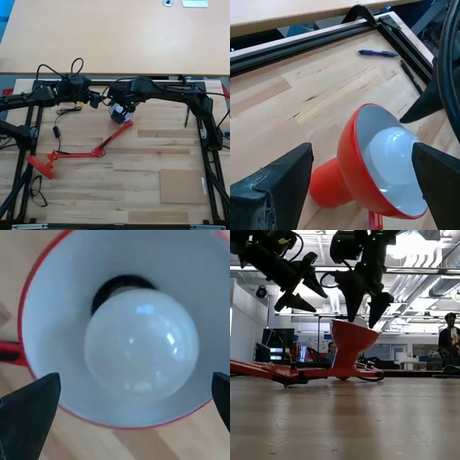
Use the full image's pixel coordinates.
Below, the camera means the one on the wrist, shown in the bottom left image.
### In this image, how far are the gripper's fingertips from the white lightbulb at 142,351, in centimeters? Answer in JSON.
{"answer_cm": 1.8}

